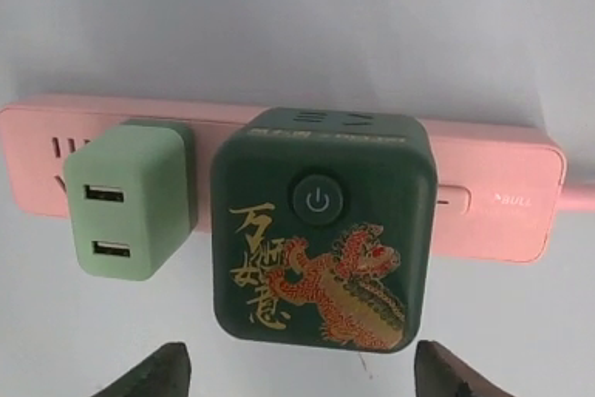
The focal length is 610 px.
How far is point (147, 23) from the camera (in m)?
0.225
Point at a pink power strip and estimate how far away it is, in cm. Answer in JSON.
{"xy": [499, 173], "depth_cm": 21.1}
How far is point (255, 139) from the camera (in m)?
0.159
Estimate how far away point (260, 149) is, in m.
0.157
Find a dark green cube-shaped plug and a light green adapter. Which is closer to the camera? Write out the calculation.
Dark green cube-shaped plug: at (322, 193), depth ~ 15.7 cm
Light green adapter: at (133, 178), depth ~ 18.5 cm
Comparison: 15.7 < 18.5
Closer to the camera: dark green cube-shaped plug
